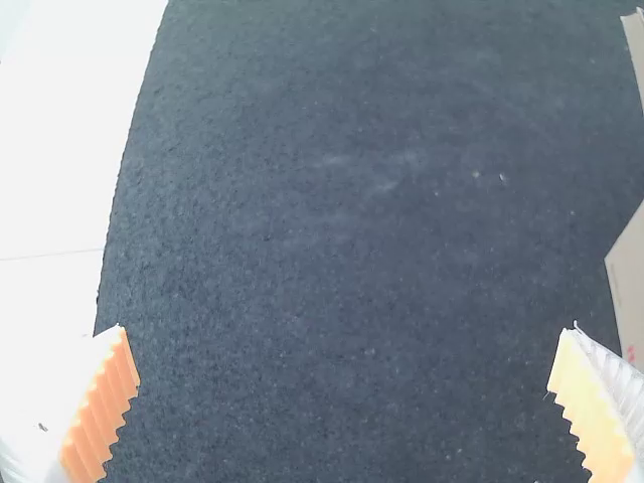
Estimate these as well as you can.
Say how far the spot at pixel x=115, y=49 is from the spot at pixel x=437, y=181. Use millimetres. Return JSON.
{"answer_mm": 386}
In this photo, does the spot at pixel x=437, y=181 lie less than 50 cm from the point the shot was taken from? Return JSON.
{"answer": true}
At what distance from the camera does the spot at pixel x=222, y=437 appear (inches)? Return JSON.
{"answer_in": 12.9}
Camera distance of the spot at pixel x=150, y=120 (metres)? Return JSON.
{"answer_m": 0.456}
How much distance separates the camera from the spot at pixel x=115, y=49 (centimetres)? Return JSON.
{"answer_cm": 52.8}
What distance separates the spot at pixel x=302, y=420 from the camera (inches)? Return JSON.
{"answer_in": 13.0}
